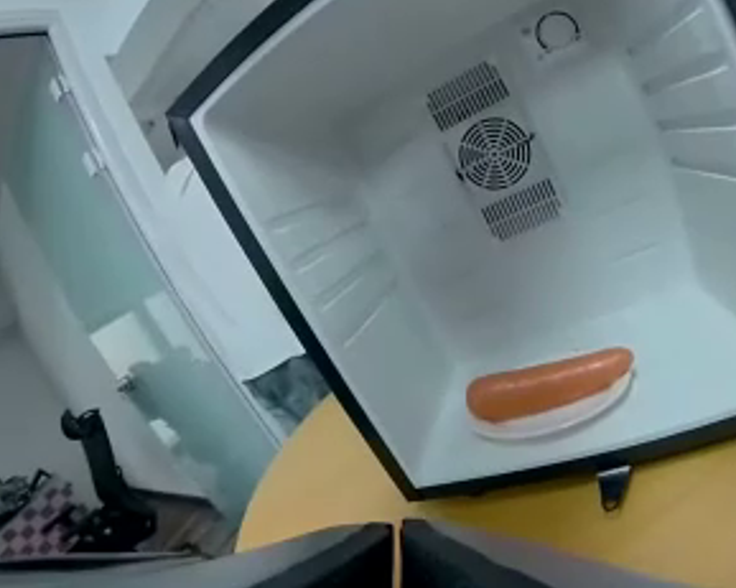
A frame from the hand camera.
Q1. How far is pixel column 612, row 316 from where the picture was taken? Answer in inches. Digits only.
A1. 16.4

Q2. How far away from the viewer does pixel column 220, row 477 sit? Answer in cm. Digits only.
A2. 162.9

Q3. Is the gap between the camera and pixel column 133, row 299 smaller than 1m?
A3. Nope.

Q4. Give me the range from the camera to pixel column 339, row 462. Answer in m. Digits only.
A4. 0.583

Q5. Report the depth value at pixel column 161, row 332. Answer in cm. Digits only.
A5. 137.0

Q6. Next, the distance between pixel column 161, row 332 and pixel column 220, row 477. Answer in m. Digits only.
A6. 0.759

